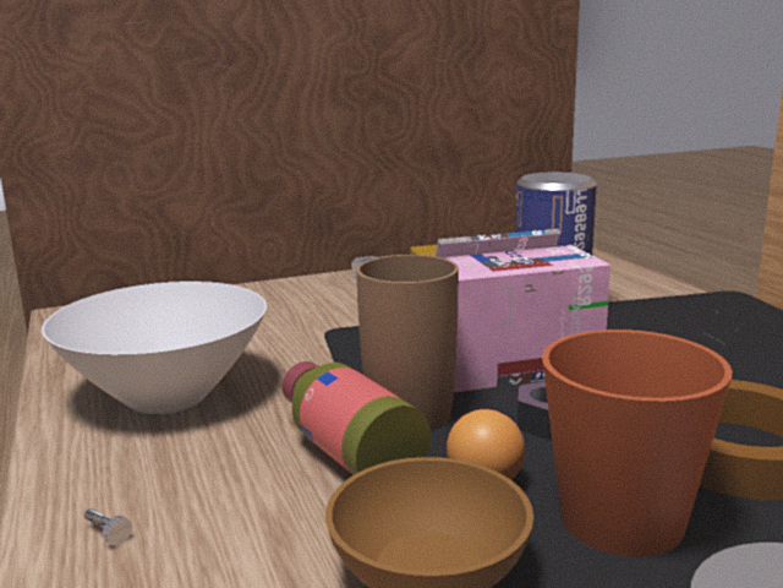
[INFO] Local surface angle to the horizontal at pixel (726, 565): 0 degrees
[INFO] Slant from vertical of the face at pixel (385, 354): 2 degrees
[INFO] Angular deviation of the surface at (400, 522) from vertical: 50 degrees
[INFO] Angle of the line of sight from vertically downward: 72 degrees
